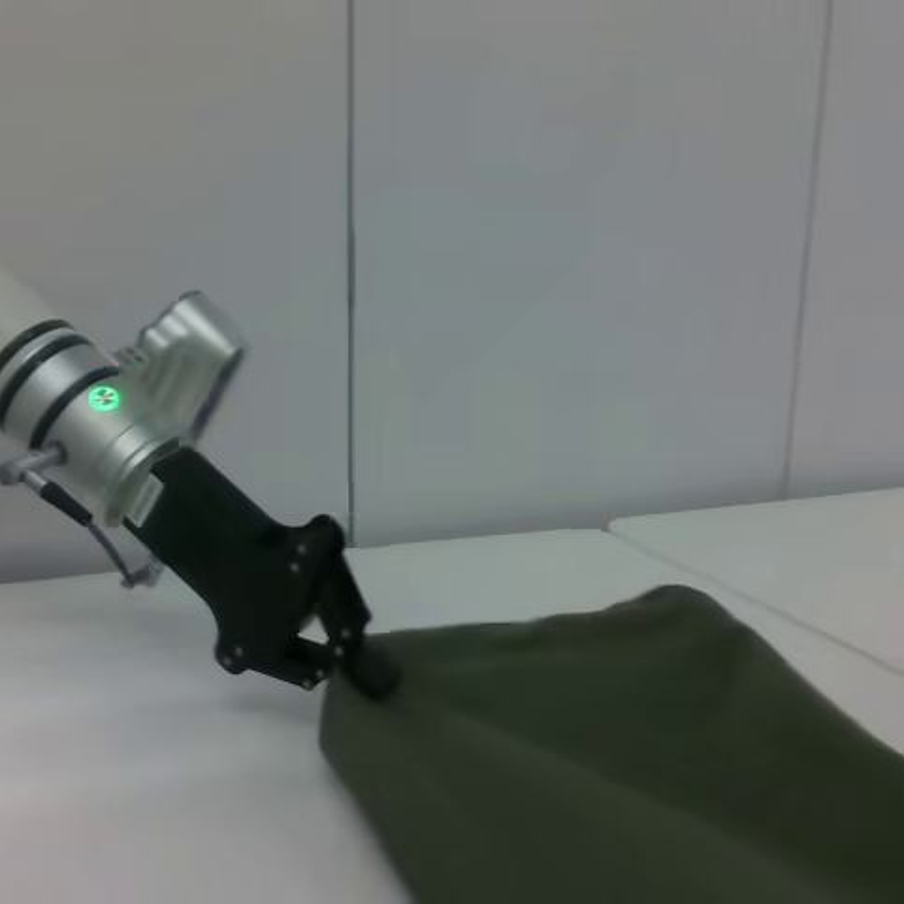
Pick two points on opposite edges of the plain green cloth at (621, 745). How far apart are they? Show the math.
Real size ~ 24.1 cm
Opposite edges: (322, 745), (884, 745)
Size in the image = 884 - 322 = 562 px
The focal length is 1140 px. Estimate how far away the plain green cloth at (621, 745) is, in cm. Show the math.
Depth = focal length * real size / size in the image = 1140 * 24.1 / 562 = 48.9 cm
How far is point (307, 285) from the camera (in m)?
0.795
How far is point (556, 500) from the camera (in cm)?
90.0
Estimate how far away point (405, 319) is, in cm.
82.4
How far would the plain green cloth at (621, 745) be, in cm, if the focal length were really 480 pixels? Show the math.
Depth = focal length * real size / size in the image = 480 * 24.1 / 562 = 20.6 cm
